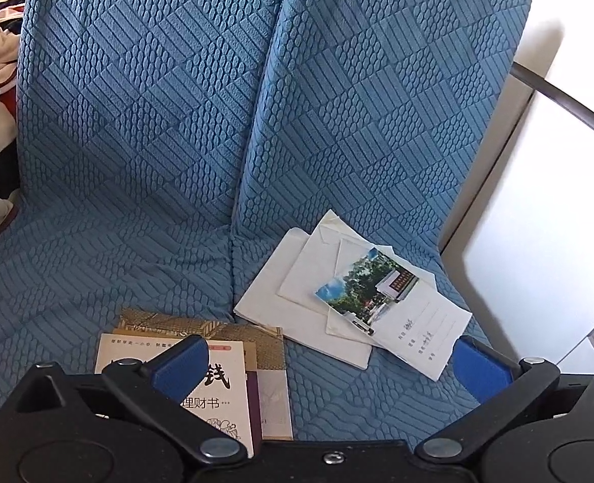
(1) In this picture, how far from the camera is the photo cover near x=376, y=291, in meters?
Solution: Looks like 0.546 m.
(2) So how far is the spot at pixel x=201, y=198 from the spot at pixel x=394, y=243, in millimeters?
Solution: Straight line: 337 mm.
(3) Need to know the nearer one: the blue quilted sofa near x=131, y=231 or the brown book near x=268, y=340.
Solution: The brown book is nearer.
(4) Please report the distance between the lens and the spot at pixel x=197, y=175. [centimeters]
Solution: Looks like 53.5 cm.
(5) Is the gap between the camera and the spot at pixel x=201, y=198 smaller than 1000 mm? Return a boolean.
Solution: True
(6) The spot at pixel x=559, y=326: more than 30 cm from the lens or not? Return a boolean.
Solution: True
